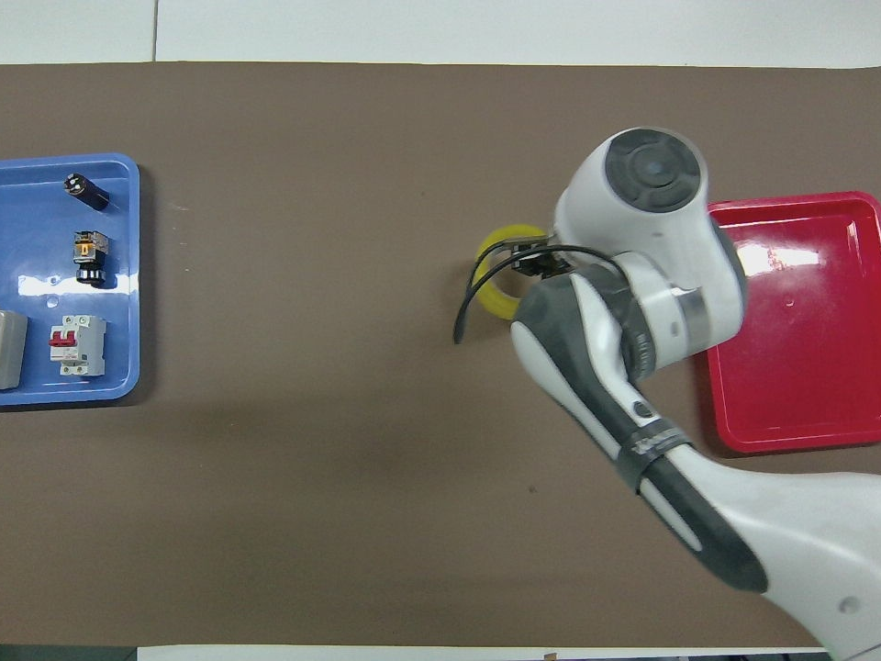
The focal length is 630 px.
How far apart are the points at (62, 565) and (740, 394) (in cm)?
91.8
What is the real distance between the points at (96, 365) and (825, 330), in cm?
97.1
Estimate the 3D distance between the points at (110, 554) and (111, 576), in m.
0.029
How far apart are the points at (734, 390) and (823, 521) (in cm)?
52.4
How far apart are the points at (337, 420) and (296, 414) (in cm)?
5.5
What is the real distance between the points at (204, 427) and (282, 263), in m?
0.245
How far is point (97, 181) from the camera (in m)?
0.861
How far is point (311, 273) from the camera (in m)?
0.864
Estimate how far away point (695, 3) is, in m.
0.914
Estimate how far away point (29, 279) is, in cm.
86.2
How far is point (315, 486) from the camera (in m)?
0.836
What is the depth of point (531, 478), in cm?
83.8
